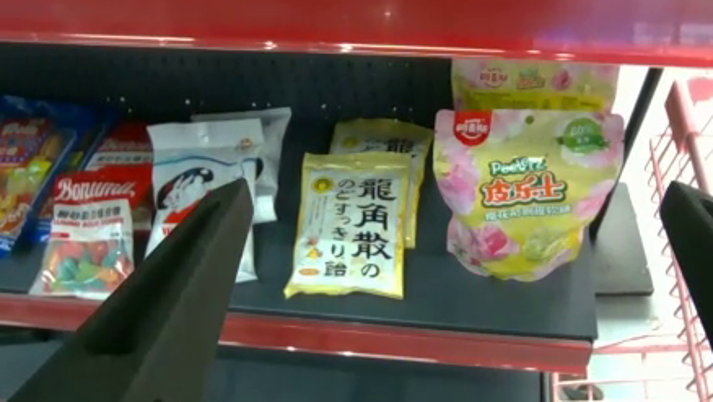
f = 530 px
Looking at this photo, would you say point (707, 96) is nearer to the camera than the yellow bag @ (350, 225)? Yes.
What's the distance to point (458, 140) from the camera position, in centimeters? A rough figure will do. 49
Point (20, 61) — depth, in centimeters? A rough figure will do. 77
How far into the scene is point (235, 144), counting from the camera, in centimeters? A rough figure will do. 68
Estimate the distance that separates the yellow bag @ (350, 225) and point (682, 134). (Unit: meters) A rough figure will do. 0.36
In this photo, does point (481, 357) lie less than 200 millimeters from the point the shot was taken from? No.
